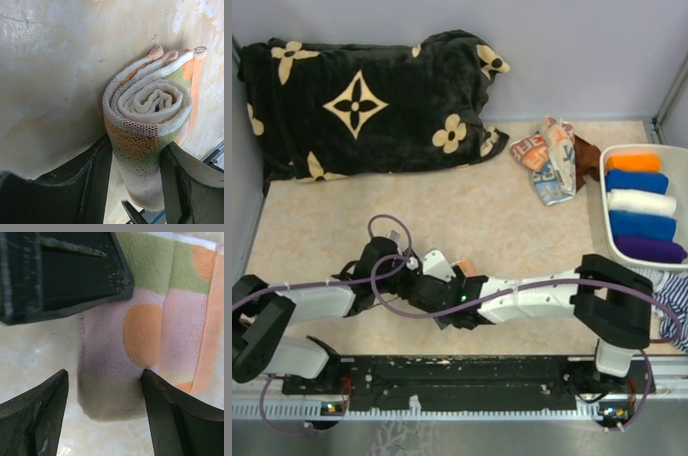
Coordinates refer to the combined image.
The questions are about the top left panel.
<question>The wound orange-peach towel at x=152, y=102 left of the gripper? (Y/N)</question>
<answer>N.</answer>
